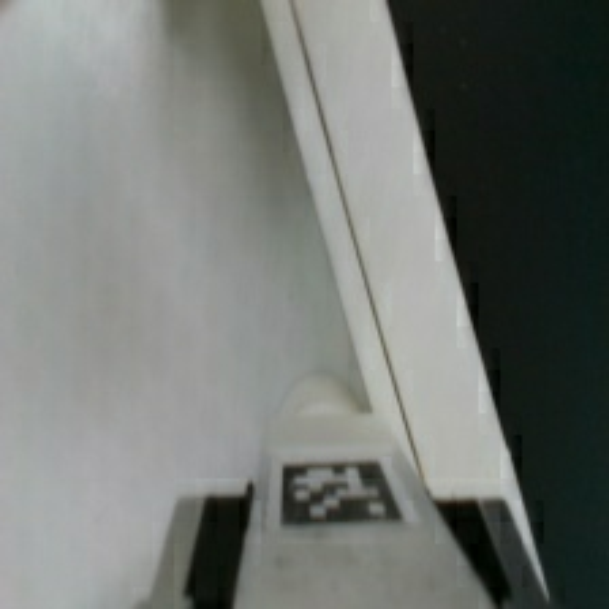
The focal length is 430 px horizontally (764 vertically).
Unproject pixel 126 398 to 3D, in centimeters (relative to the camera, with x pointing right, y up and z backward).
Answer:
(-6.0, -1.8, -14.2)

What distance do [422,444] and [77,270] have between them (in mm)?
112

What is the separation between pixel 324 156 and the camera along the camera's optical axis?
0.354 feet

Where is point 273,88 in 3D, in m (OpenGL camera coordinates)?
(-0.011, 0.037, -0.133)

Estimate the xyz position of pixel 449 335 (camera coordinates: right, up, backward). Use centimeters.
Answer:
(3.6, -0.5, -10.8)

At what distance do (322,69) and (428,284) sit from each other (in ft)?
0.132

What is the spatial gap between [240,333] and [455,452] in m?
0.067

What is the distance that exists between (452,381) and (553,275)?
4.9 cm

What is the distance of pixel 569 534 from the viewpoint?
0.450 ft

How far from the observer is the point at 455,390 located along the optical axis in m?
0.109

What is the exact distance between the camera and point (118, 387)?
0.142m

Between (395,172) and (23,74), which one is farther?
(23,74)

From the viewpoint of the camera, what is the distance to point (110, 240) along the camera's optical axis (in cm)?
14.0

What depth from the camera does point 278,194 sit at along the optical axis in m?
0.134

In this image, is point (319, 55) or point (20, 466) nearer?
point (319, 55)

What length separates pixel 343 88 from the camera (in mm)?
107

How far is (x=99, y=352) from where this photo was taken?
0.142 m

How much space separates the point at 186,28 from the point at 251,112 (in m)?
0.025

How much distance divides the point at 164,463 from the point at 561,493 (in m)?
0.128

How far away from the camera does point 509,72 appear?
13.0cm

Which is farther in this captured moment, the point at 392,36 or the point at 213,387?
the point at 213,387
